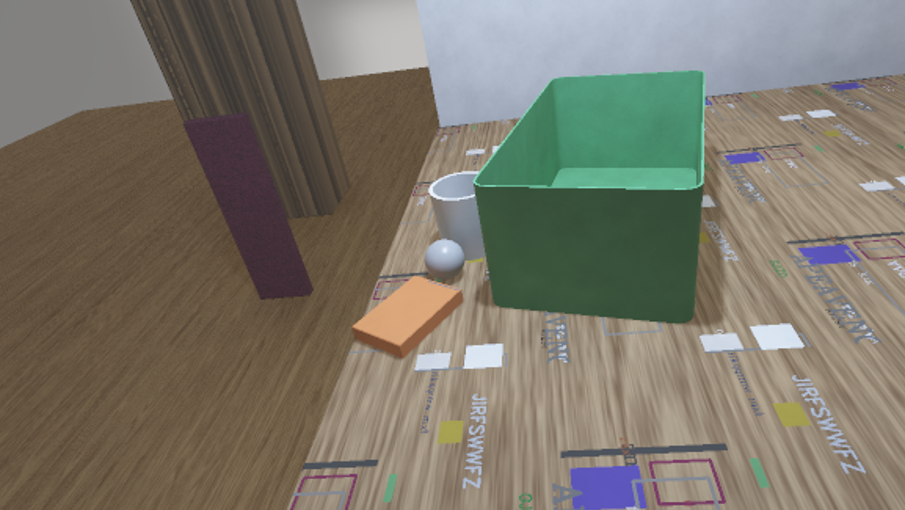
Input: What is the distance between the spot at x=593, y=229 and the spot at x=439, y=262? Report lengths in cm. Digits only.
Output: 18
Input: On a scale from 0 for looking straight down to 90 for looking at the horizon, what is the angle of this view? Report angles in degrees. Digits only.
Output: 59
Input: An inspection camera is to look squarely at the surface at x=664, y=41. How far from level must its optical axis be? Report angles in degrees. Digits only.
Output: 0
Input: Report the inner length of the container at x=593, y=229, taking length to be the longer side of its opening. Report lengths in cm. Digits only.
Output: 32
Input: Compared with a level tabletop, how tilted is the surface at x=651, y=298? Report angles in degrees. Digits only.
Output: 90
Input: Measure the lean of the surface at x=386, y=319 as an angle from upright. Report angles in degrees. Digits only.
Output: 90
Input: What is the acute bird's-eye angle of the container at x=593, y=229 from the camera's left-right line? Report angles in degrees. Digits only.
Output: 68
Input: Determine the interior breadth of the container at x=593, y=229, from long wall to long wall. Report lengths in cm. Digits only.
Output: 18
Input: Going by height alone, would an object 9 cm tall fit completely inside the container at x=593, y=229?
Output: yes
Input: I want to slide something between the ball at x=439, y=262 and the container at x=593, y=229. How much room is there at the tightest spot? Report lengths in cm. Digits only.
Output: 4
